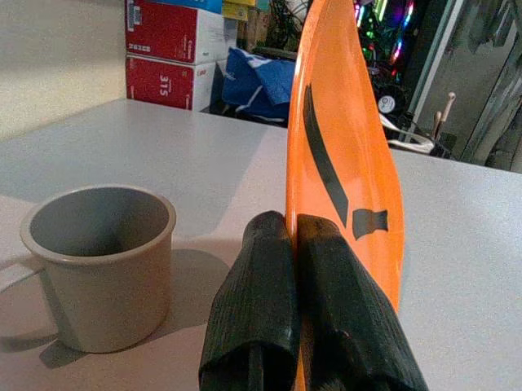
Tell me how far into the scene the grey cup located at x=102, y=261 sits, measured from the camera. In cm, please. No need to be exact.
Approximately 17 cm.
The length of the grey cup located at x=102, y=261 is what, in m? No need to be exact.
About 0.11 m, I think.
